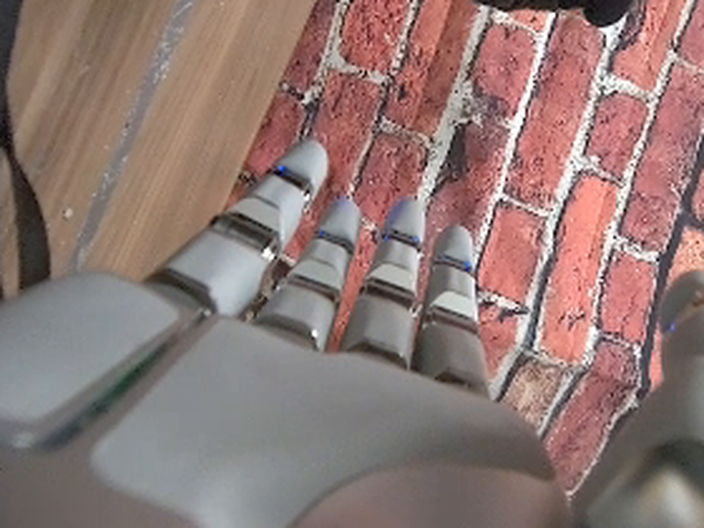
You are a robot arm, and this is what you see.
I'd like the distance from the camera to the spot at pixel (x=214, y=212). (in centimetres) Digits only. 55.6
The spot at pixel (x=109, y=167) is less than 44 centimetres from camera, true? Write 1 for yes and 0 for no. 1
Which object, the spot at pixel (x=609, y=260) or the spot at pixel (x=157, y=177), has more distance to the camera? spot at pixel (x=609, y=260)
